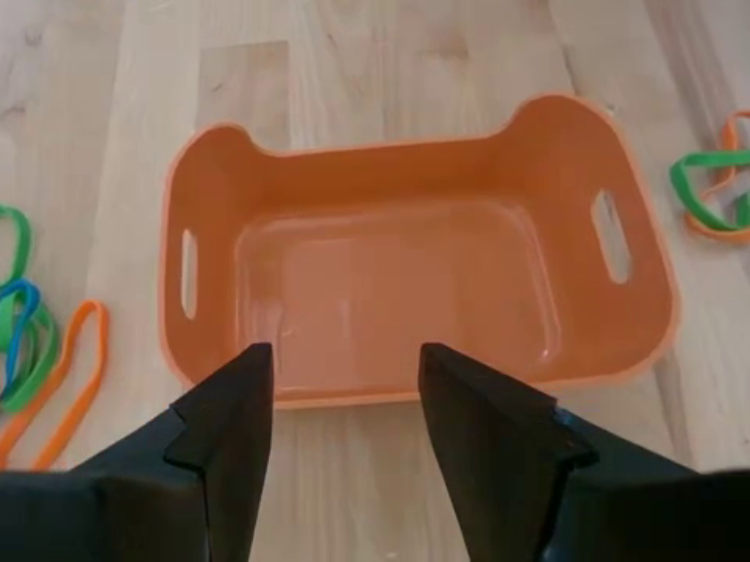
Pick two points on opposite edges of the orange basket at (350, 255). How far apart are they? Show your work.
Actual size ≈ 15.6 cm
Edges: (161, 275), (657, 232)
Size in the image = √((657 − 161)² + (275 − 232)²) = 498 px
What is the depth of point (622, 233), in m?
0.17
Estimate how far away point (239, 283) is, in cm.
21.7
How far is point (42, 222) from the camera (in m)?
0.24
